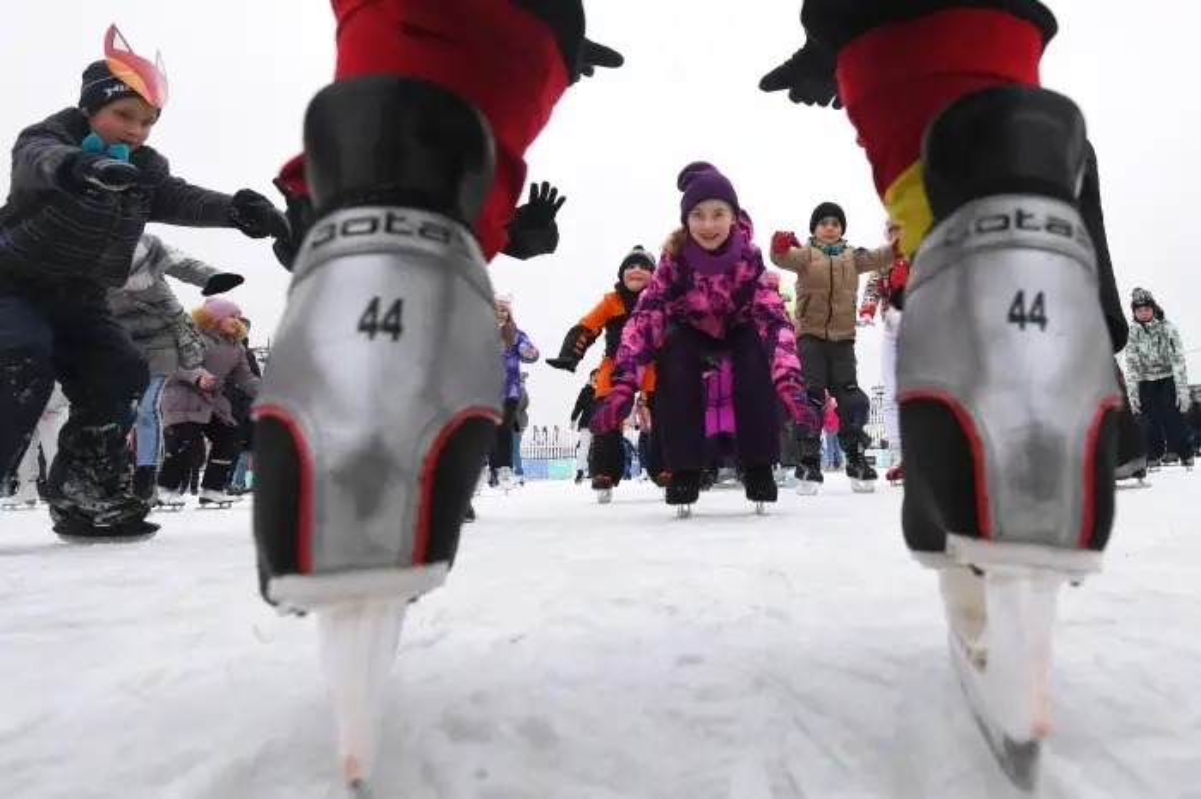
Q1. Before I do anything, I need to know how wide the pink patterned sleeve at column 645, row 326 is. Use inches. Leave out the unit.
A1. 4.4

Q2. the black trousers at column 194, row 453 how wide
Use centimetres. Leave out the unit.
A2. 28.9

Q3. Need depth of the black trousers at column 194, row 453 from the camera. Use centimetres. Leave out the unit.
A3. 441.7

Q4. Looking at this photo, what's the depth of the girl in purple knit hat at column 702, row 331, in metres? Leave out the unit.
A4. 3.220

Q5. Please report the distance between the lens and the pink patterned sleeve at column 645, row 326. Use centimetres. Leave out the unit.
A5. 323.8

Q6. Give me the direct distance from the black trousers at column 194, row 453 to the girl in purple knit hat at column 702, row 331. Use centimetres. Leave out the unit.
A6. 228.8

